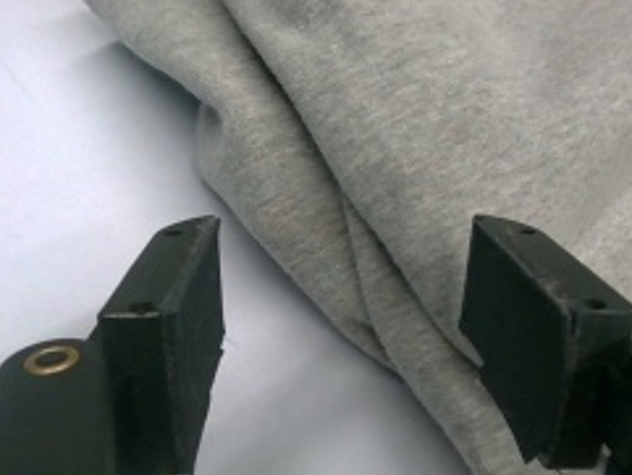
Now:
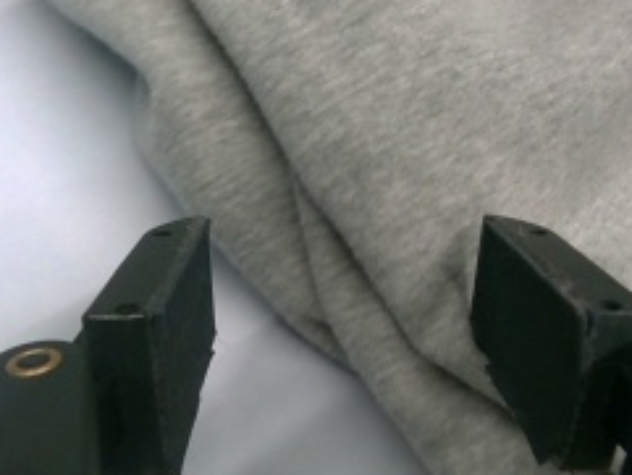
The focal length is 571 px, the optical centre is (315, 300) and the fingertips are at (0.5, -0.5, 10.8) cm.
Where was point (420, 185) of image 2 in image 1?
[449, 199]
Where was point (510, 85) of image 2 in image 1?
[526, 119]
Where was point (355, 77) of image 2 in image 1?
[393, 110]
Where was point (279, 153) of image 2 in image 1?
[329, 175]
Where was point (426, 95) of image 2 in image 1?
[453, 126]
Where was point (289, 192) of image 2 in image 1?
[339, 208]
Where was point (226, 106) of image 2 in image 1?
[285, 135]
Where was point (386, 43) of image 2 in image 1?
[420, 84]
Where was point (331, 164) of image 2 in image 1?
[372, 183]
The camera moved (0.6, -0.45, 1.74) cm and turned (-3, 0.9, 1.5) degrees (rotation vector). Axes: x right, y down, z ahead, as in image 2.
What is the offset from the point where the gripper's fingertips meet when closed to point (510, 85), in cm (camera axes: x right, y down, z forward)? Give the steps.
Same point in image 1: (526, 119)
Lens distortion: small
Corrected for the turn = (526, 119) rotated by (3, -0.9, -1.5) degrees = (514, 81)
Disparity in x = 514 - 510 = 4 px, too small to triangulate
Estimated depth ≈ 12.7 cm
Right of the camera = (x - centre x) · depth / focal length = (510 - 315) · 12.7 / 571 = 4.3 cm
Down from the camera = (y - centre y) · depth / focal length = (85 - 300) · 12.7 / 571 = -4.8 cm
Offset = (right, down, depth) - fingertips = (4.3, -4.8, 12.7) - (0.5, -0.5, 10.8) = (3.8, -4.3, 1.9) cm
Would the fingertips close on that exact spot? no
